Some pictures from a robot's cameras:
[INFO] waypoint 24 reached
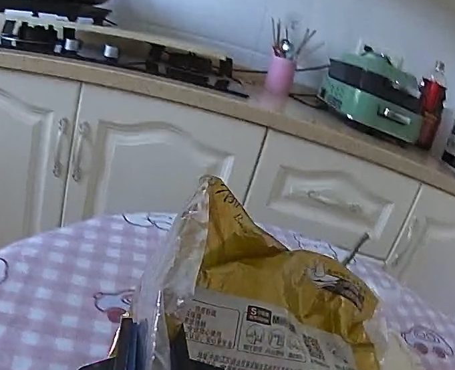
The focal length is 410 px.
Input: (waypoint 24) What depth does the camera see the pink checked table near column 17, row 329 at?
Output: 0.240 m
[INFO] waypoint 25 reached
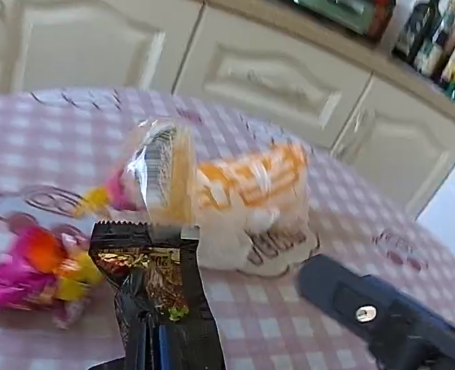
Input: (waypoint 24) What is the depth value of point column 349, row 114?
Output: 1.042 m
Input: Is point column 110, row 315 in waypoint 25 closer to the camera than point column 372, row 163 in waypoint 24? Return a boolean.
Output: true
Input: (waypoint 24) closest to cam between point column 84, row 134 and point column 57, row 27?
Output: point column 84, row 134
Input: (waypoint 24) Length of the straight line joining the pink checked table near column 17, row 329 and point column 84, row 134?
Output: 0.691 m
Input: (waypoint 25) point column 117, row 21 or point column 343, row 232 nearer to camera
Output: point column 343, row 232
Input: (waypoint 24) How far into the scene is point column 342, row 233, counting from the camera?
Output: 0.977 m
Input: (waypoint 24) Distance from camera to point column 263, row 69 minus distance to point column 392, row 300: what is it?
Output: 0.954 m
